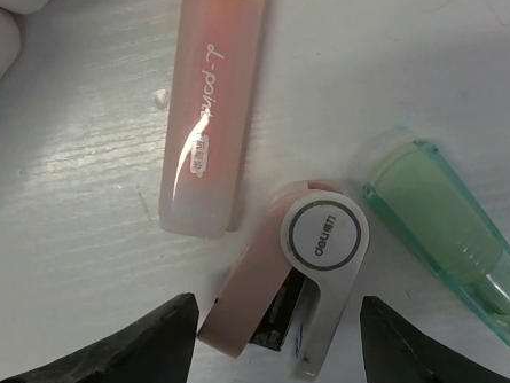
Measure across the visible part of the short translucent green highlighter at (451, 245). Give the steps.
Actual span ≈ 2.4 cm
Edges: (427, 264), (488, 218)
Apparent span = √((488 − 427)² + (264 − 218)²) = 76 px
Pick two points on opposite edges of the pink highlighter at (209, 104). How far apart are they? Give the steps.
Actual span ≈ 2.3 cm
Edges: (171, 100), (248, 109)
Apparent span = √((248 − 171)² + (109 − 100)²) = 78 px
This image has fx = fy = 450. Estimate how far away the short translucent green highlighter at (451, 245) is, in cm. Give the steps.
Depth = focal length × actual span / apparent span = 450 × 2.4 / 76 = 14.2 cm
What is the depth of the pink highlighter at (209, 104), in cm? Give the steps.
Depth = focal length × actual span / apparent span = 450 × 2.3 / 78 = 13.3 cm
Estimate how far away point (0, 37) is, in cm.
13.0
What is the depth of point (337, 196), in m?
0.128
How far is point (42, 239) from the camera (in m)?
0.159
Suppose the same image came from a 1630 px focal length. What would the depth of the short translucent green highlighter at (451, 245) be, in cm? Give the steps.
Depth = focal length × actual span / apparent span = 1630 × 2.4 / 76 = 51.5 cm
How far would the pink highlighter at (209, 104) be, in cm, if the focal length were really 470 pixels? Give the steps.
Depth = focal length × actual span / apparent span = 470 × 2.3 / 78 = 13.9 cm
